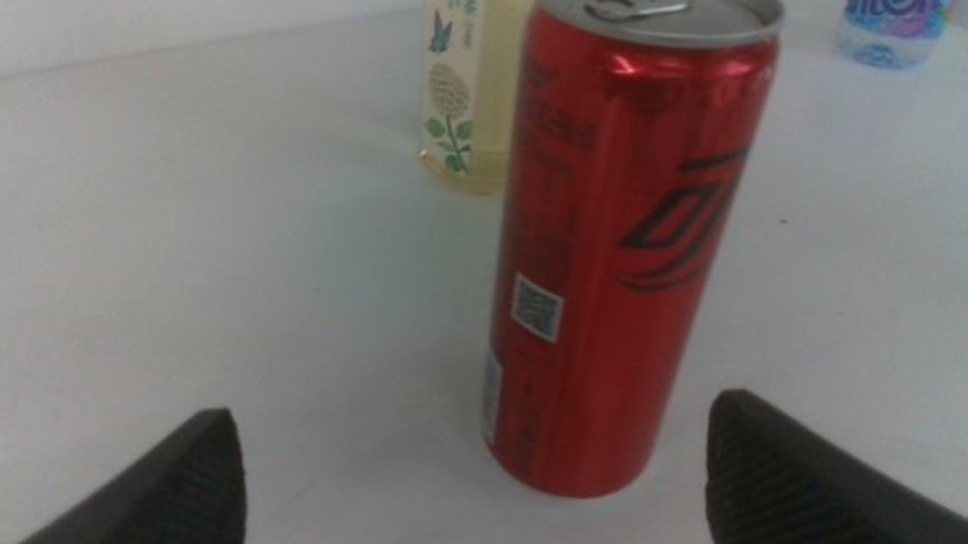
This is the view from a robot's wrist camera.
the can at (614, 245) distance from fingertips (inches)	2.9
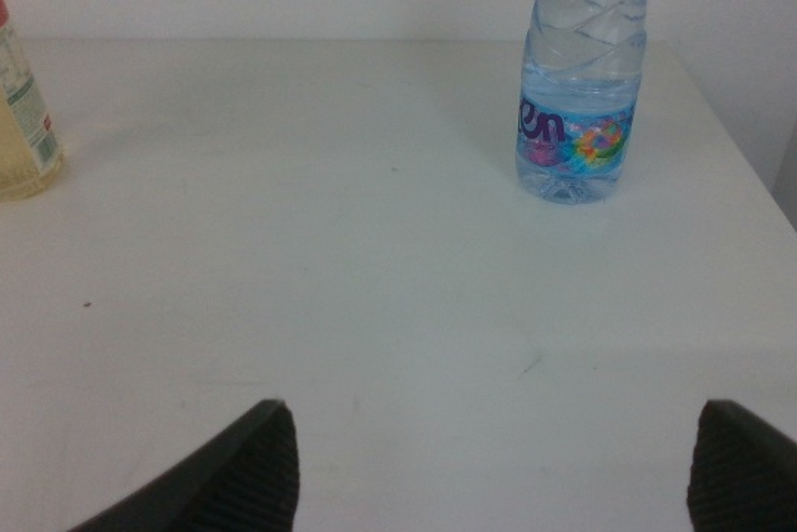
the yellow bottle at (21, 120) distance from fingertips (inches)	14.9
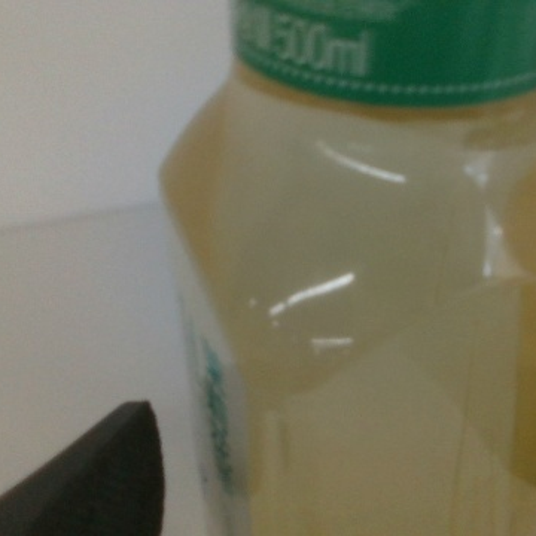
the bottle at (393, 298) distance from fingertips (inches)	8.3
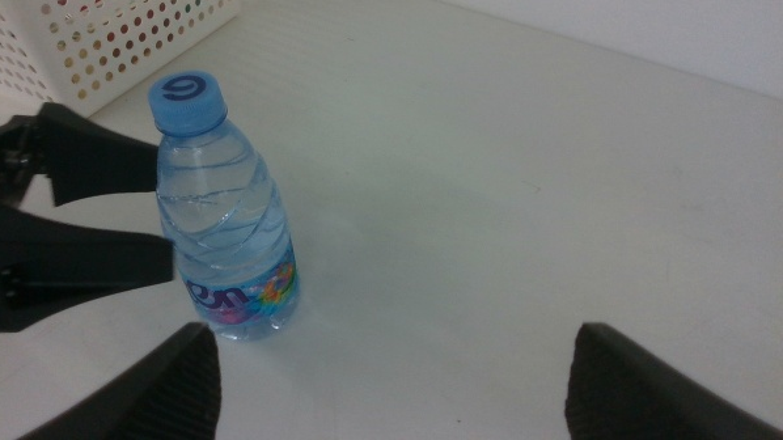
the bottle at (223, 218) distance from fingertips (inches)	7.4
